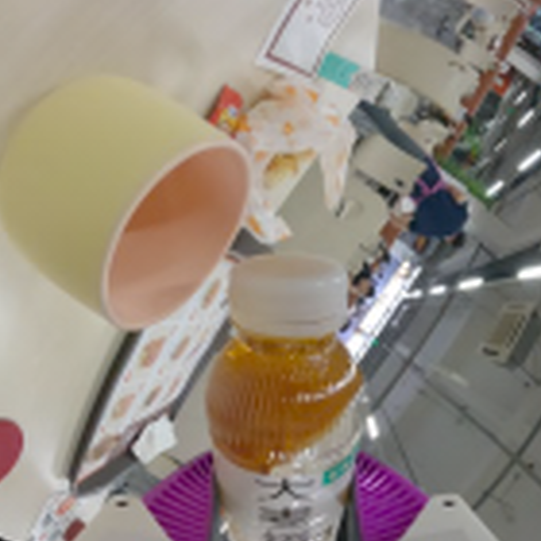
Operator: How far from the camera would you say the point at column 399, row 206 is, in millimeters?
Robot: 2751 millimeters
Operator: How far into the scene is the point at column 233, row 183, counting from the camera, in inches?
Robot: 5.8 inches
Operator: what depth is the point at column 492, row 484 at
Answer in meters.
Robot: 2.795 meters
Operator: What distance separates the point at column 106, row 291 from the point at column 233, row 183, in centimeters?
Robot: 7.5 centimeters
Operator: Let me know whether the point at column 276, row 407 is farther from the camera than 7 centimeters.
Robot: yes
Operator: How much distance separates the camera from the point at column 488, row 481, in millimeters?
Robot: 2905 millimeters
